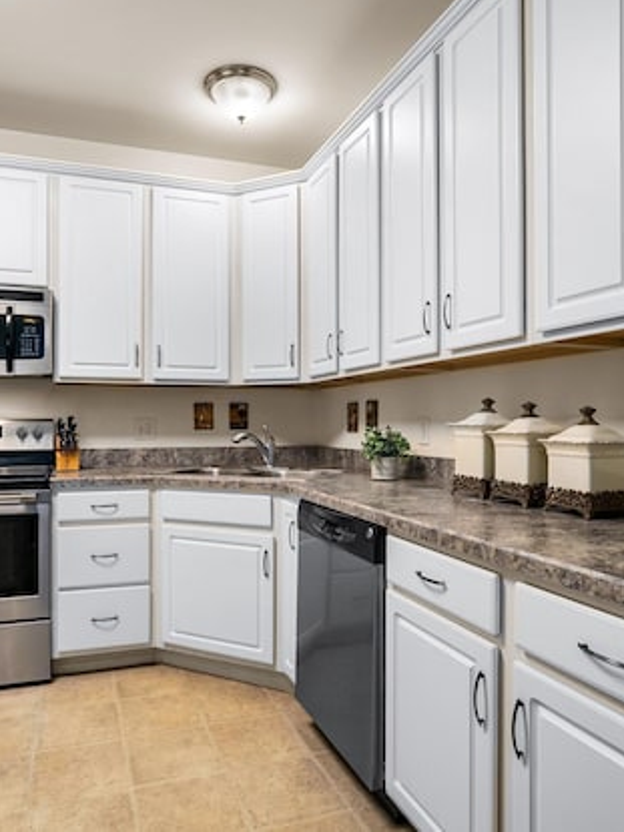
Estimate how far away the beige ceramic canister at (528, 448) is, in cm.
174.5
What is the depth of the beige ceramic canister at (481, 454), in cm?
195.7
